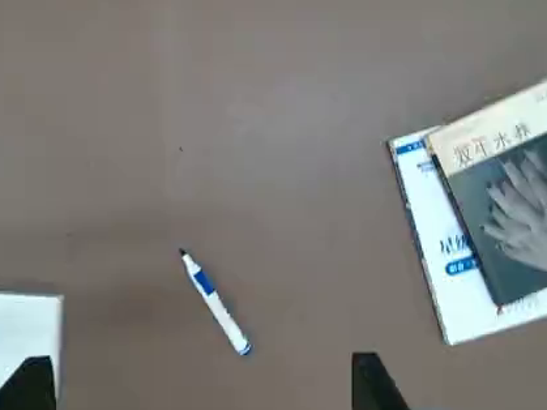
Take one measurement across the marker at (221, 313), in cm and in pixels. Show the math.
True size ≈ 13.5 cm
Edge pixels: (181, 250), (247, 353)
Size in pixels = √((247 − 181)² + (353 − 250)²) = 122 px
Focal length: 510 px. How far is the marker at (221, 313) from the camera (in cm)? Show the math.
Depth = focal length × true size ÷ size in pixels = 510 × 13.5 ÷ 122 = 56.4 cm
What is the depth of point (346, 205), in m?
0.57
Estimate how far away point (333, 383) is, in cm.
57.0
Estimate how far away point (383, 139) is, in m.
0.57
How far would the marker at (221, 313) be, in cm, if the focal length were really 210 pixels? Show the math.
Depth = focal length × true size ÷ size in pixels = 210 × 13.5 ÷ 122 = 23.2 cm
